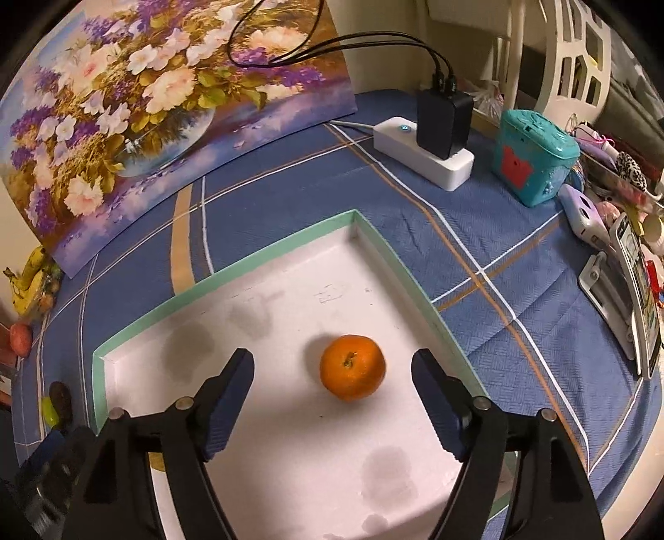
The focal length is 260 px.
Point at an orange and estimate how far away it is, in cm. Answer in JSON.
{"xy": [351, 362], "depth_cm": 13.3}
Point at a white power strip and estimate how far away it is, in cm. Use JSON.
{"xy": [395, 136], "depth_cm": 24.1}
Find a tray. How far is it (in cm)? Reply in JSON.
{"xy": [310, 465], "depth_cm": 13.4}
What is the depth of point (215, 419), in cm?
6.6
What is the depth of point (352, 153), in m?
0.276
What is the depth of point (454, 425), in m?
0.064
